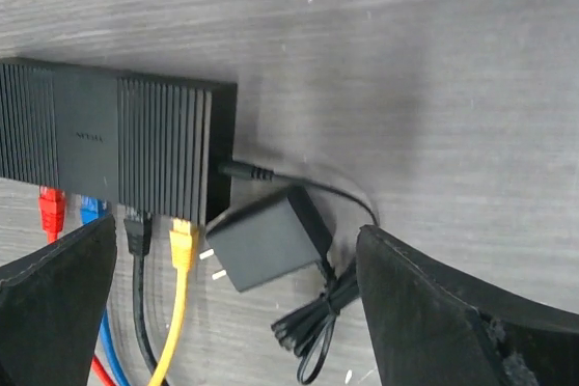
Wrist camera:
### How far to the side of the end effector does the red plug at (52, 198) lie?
4.2 inches left

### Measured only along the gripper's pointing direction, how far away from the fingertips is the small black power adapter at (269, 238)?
1.2 inches

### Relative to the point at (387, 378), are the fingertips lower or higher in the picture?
Higher

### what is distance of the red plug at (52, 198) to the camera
10.3 inches

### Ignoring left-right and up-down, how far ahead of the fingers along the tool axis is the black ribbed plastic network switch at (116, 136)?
2.9 inches

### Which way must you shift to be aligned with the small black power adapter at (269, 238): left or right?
Right

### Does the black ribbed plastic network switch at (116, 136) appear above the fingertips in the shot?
Yes

